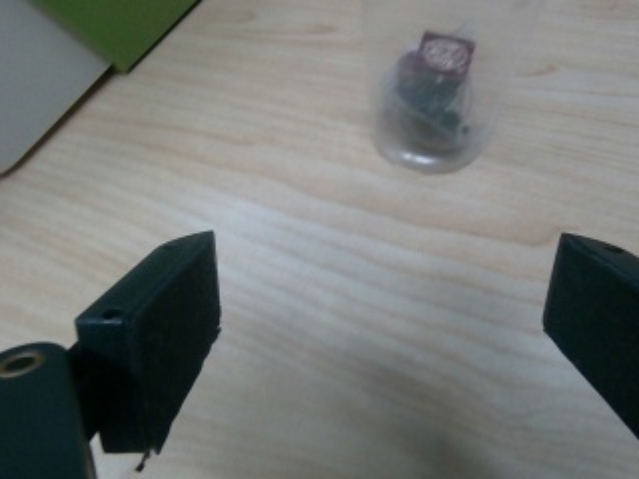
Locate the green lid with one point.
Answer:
(120, 24)

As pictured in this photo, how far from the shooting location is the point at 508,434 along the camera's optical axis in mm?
123

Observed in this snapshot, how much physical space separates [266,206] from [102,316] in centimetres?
11.5

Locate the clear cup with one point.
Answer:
(430,106)

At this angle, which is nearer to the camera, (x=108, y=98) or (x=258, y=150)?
(x=258, y=150)

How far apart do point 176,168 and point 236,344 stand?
87 mm

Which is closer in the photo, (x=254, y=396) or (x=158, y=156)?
(x=254, y=396)

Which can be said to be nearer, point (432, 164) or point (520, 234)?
point (520, 234)

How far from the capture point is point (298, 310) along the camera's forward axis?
0.151m

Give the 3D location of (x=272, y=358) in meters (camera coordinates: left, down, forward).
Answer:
(0.015, 0.039, 0.142)

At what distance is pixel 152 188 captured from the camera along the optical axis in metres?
0.187

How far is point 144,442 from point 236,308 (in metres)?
0.085

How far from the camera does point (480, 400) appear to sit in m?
0.129

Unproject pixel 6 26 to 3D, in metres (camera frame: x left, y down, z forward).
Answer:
(0.124, -0.084, 0.177)

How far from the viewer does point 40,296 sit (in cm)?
16.3

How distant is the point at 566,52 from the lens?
21.3cm

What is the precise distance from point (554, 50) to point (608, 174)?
83 mm

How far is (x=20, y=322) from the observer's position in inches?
6.21

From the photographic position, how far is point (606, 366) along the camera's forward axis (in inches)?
3.01
